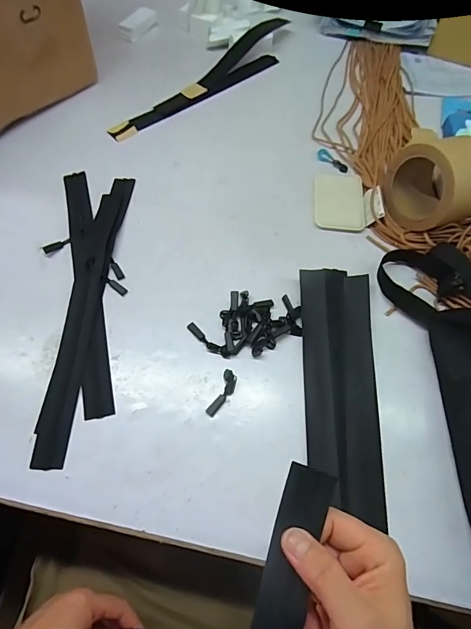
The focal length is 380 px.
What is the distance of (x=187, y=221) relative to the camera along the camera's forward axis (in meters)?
0.517

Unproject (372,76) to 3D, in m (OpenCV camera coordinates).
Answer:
(0.243, -0.421, 0.671)

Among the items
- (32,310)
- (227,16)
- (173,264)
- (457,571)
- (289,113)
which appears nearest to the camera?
(457,571)

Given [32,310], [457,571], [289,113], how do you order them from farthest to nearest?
[289,113] > [32,310] > [457,571]

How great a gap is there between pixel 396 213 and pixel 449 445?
292 mm

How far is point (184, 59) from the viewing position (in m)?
0.682

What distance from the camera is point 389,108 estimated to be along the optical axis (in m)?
0.625

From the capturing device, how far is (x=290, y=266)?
1.586ft

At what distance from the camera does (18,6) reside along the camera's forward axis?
480 mm

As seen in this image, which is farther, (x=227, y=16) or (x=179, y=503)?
(x=227, y=16)

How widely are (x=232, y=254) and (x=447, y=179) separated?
0.866ft

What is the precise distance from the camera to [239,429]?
15.39 inches

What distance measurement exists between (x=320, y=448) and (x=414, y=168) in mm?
395

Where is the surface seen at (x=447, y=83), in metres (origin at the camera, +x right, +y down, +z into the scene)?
(0.373, -0.406, 0.667)

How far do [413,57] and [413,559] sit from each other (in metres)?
0.803

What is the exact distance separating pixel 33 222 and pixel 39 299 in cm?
12.0

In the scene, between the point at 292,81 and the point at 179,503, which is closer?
the point at 179,503

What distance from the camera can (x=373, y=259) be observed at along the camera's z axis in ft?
1.597

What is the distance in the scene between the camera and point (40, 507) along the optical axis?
344 mm

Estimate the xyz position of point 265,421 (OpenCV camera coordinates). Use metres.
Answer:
(0.032, 0.112, 0.397)

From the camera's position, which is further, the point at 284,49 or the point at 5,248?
the point at 284,49

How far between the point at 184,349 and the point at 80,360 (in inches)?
4.43

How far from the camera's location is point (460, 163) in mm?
469
